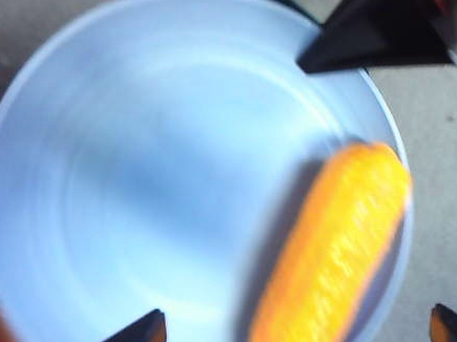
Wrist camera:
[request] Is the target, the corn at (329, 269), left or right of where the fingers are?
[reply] right
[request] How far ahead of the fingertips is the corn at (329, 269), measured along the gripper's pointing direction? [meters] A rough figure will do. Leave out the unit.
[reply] 0.12
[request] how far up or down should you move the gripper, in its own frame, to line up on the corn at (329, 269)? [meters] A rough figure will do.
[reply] 0.05 down
